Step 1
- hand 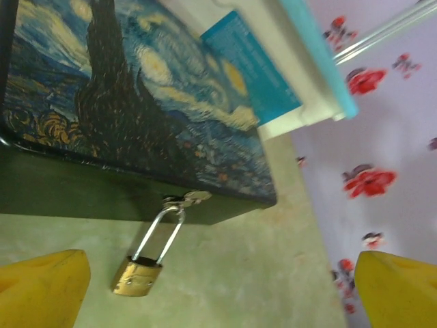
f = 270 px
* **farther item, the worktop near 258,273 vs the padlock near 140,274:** The worktop.
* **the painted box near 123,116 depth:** 14.8 centimeters.
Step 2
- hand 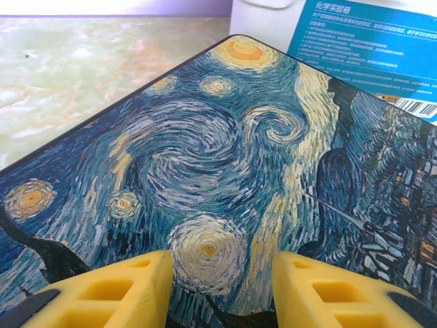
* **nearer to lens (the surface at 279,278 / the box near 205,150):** The surface at 279,278.
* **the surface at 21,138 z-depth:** 22.4 centimeters.
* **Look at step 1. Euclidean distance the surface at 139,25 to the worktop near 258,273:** 31.5 centimeters.
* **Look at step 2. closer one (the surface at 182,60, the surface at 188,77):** The surface at 188,77.
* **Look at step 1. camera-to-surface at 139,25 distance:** 19.6 centimeters.
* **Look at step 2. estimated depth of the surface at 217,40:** 36.3 centimeters.
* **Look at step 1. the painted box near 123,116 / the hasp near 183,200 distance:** 7.0 centimeters.
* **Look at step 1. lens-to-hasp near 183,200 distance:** 18.6 centimeters.
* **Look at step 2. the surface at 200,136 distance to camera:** 13.8 centimeters.
